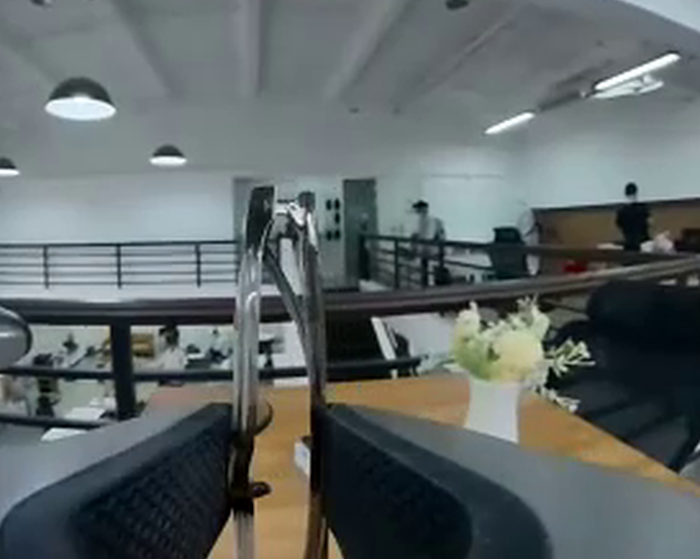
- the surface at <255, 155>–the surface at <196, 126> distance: 3.7 ft.
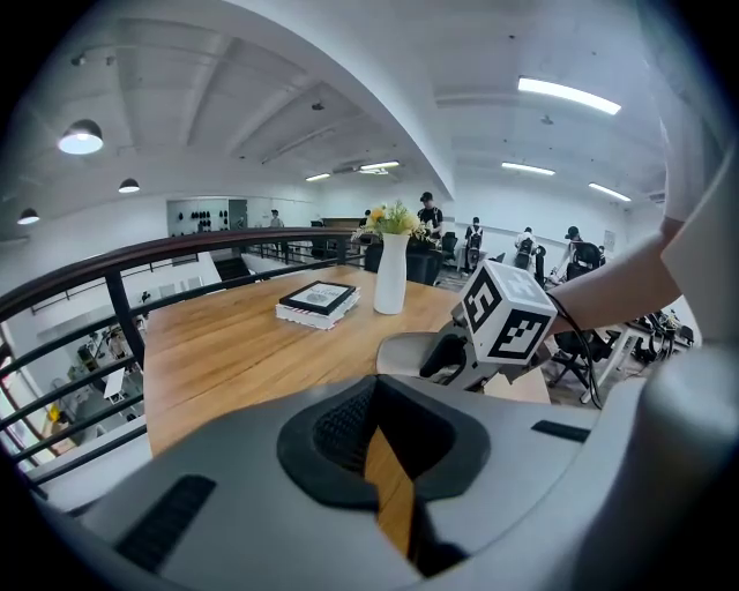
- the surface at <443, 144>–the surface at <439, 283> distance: 9.9 ft.
